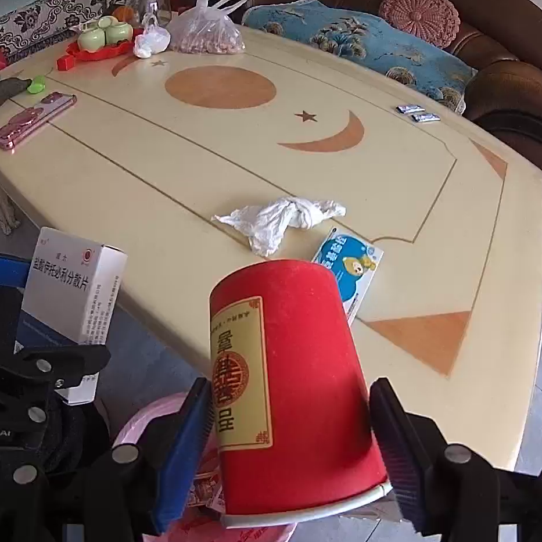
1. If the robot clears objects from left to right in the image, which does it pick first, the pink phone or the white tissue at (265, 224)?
the pink phone
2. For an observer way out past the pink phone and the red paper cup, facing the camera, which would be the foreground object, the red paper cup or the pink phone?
the pink phone
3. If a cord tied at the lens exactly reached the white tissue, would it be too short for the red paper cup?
no
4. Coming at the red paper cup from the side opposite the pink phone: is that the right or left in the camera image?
right
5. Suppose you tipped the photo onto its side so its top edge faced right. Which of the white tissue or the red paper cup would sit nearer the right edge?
the white tissue
